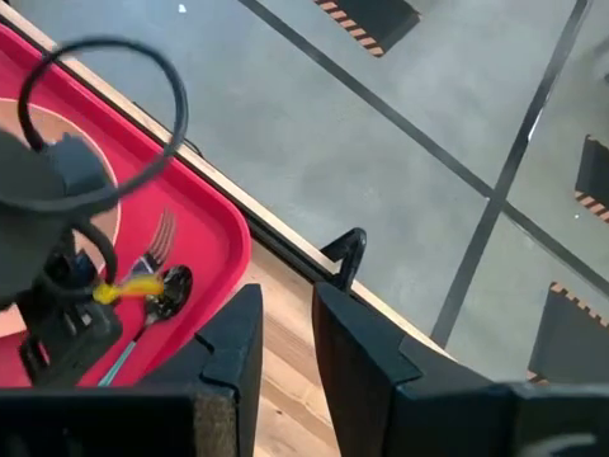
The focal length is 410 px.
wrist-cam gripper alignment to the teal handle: left: 14.4 centimeters, then down: 21.4 centimeters
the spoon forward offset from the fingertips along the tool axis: 28.0 centimeters
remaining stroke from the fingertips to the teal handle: 24.1 centimeters
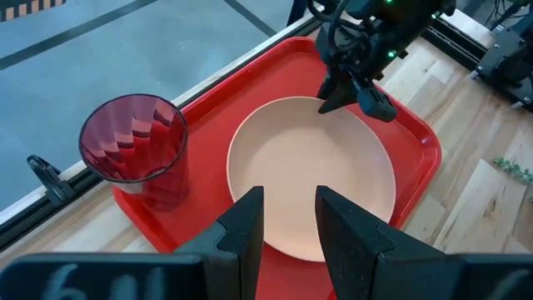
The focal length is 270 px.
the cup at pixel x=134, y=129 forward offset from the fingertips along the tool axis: 17.7 centimeters
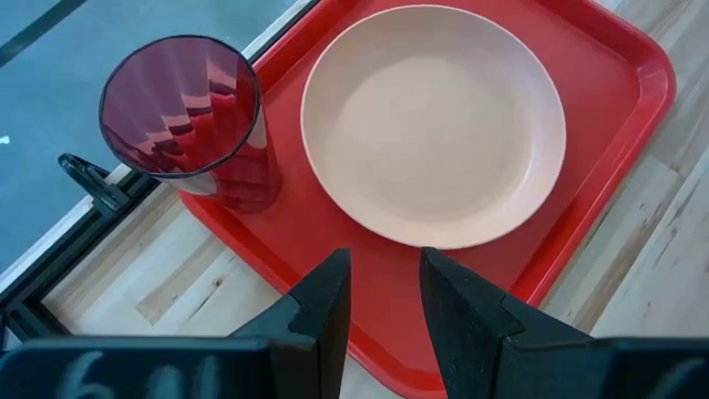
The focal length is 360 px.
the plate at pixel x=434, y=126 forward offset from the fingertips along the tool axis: 27.7 centimeters
